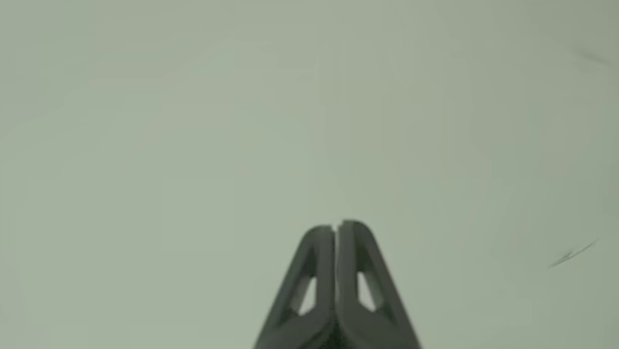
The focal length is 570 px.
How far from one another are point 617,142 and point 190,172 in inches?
16.60

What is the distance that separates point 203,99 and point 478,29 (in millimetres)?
246

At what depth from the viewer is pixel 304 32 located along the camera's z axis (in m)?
0.474

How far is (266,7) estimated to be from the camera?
461 millimetres

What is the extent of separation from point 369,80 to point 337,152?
6.8cm

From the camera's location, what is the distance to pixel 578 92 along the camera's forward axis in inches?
21.54

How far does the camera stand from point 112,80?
0.452m

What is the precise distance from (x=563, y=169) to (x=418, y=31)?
213mm

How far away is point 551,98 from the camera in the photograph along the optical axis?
544 mm

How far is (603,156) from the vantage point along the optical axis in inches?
22.68

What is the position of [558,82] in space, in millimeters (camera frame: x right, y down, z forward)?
(234, -86, 540)

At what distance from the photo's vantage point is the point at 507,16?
0.509 metres

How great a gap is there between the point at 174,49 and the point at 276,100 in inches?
3.60

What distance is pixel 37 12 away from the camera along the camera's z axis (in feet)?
1.397

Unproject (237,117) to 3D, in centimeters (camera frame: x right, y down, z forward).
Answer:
(-6.0, -4.7, 48.3)

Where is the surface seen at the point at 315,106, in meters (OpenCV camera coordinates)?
(0.006, -0.058, 0.496)

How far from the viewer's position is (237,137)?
489 millimetres
